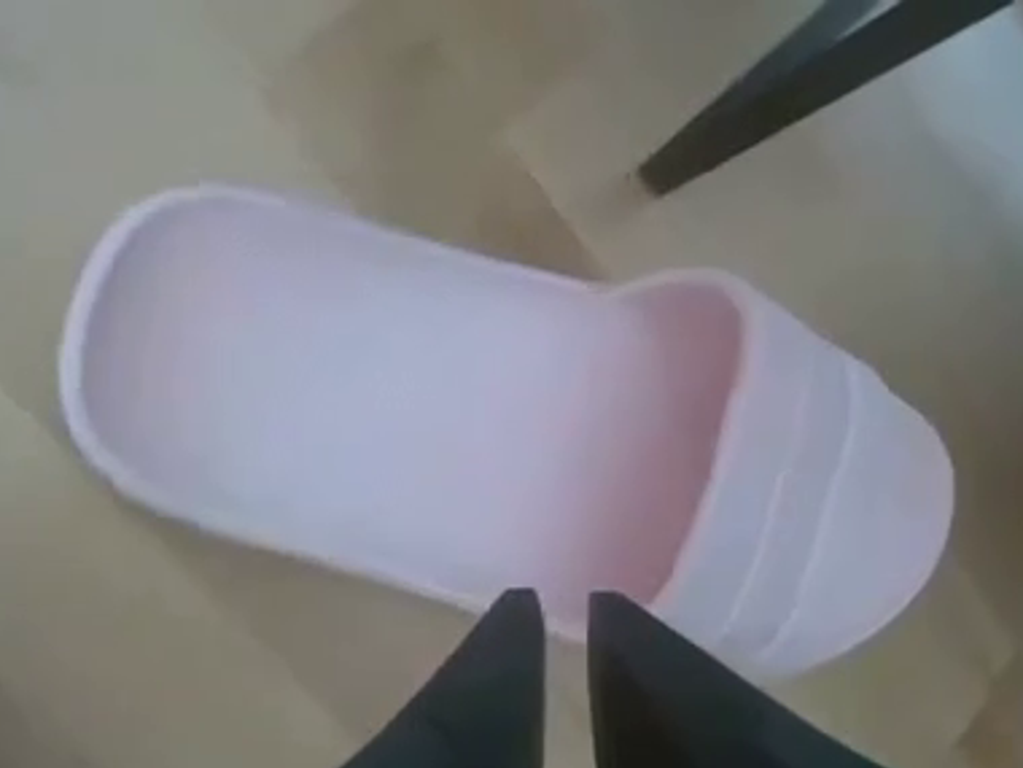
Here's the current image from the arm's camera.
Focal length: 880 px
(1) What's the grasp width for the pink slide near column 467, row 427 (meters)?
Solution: Just about 0.083m.
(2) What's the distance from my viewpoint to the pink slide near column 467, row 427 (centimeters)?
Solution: That's 20.9cm.
